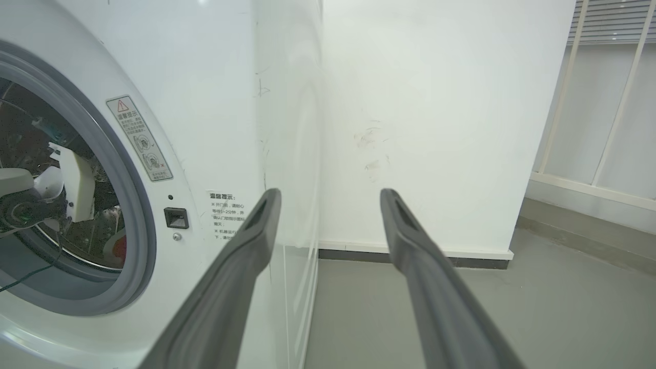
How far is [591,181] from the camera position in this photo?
1.122 m

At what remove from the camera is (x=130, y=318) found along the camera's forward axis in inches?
12.79

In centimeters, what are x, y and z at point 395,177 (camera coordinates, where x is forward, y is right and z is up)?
(86.7, 23.6, 1.7)

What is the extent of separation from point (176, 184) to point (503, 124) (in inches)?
34.78

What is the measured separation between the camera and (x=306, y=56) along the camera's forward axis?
15.43 inches

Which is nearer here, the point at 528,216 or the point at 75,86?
the point at 75,86

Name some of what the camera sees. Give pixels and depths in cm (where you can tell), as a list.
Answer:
- white wall [435,127]: 79.8 cm
- pale railing [620,111]
- washing machine [216,127]: 20.3 cm

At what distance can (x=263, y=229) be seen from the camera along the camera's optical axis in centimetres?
9.0

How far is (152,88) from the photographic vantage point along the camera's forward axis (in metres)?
0.196

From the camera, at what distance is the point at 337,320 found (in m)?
0.730

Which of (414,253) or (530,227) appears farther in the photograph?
(530,227)

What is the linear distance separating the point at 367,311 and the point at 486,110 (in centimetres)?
70.6

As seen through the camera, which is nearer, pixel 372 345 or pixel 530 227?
pixel 372 345

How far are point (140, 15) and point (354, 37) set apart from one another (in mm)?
677

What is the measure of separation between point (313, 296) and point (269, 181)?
64.7cm

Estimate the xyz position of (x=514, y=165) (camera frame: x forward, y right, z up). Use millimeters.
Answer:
(805, 606, 52)

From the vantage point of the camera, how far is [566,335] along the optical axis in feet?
2.178

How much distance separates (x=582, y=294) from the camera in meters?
0.806
